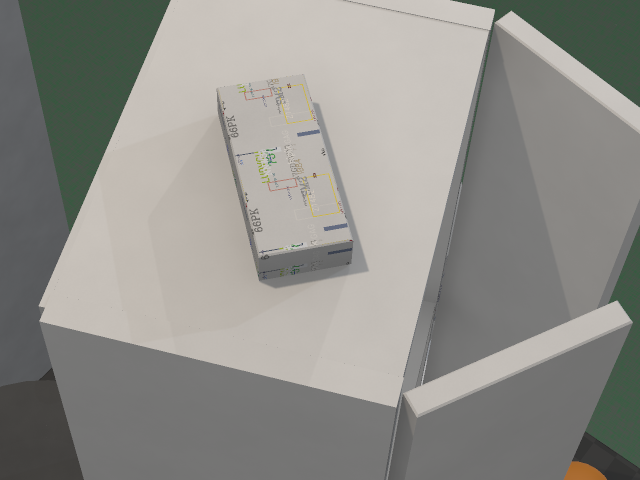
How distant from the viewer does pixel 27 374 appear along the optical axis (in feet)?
6.592

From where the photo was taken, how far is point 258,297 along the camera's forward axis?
2.166 ft

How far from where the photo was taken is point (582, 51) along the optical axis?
8.605ft

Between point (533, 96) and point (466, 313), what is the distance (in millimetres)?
258

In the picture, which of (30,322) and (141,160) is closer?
(141,160)

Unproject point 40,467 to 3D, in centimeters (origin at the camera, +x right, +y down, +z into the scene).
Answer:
(-25.9, 21.1, 126.0)

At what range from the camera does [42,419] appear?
1.280 m

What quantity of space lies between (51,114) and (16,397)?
1.290 metres

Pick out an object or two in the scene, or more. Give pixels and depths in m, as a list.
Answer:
- box (283, 177): 0.673 m

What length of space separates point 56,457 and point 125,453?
53.5cm

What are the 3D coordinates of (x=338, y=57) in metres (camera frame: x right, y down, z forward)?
(0.010, -0.100, 0.747)

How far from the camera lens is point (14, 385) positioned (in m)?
1.285

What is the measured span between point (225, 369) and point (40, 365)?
4.729 ft

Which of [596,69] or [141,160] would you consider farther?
[596,69]

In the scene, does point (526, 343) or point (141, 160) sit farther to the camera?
point (141, 160)

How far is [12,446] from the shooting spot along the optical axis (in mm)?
1270

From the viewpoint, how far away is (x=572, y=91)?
74.8cm

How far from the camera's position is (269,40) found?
29.61 inches
